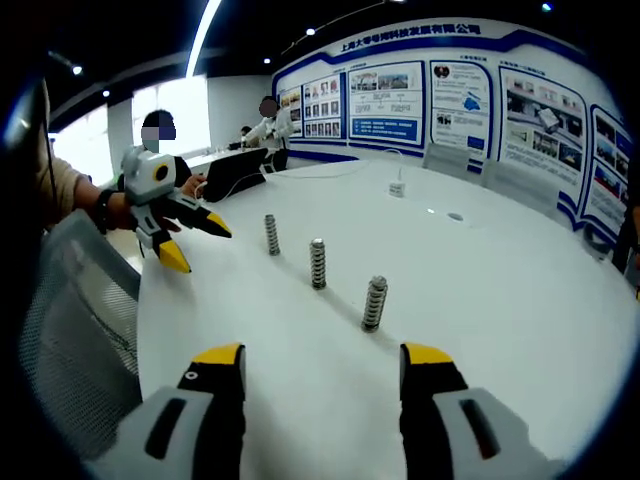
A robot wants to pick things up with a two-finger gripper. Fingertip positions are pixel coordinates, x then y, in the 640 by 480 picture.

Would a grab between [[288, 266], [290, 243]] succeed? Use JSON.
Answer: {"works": false, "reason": "misses"}

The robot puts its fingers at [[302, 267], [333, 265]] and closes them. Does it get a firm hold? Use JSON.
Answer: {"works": true}

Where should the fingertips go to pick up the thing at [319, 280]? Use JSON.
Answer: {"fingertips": [[302, 262], [335, 271]]}

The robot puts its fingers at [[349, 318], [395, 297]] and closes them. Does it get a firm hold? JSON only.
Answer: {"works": true}

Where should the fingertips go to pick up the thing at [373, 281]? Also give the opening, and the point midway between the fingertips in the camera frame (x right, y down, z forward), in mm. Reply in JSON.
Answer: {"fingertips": [[353, 303], [394, 311]], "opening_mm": 36, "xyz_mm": [42, 51, 170]}

